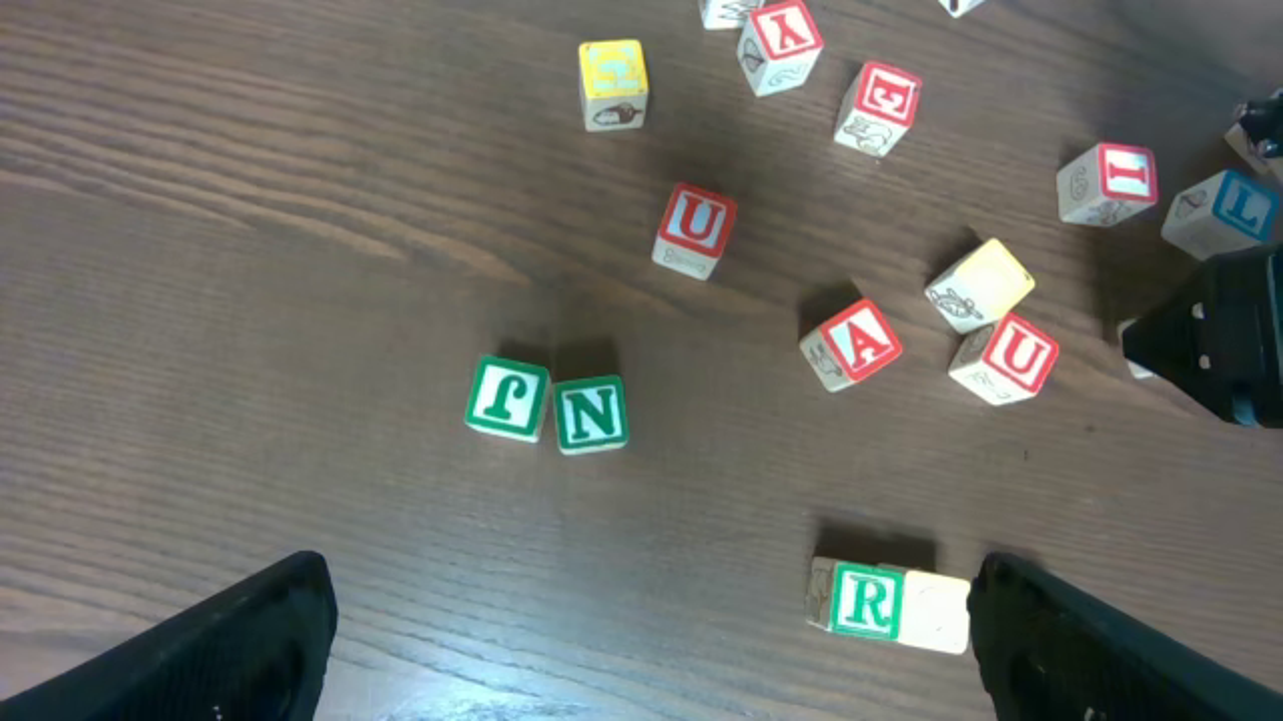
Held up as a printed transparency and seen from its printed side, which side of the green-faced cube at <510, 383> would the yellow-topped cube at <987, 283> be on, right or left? right
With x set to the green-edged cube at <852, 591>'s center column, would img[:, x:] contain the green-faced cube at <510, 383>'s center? no
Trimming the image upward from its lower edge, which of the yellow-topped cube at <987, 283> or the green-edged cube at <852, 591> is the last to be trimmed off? the yellow-topped cube
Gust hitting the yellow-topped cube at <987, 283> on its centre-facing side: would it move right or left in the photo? right
